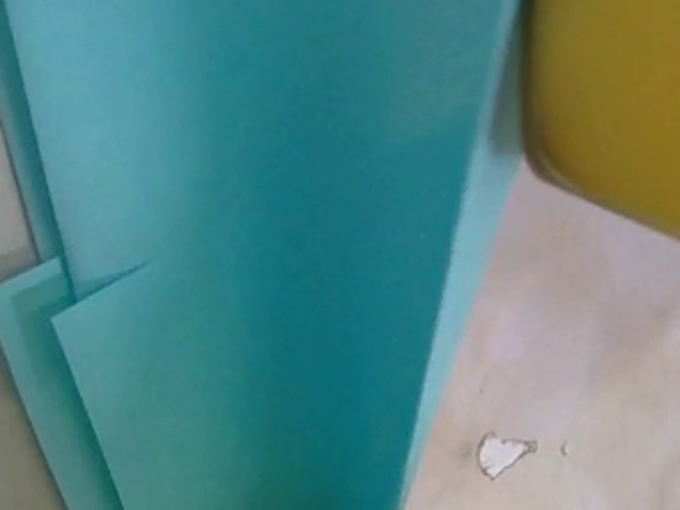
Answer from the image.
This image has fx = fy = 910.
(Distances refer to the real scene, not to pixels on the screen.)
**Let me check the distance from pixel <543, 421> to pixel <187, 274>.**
approximately 62 mm

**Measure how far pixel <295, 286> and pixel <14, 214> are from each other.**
approximately 25 mm

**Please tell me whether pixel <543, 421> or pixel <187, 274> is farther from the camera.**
pixel <543, 421>

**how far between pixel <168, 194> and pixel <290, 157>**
approximately 11 mm

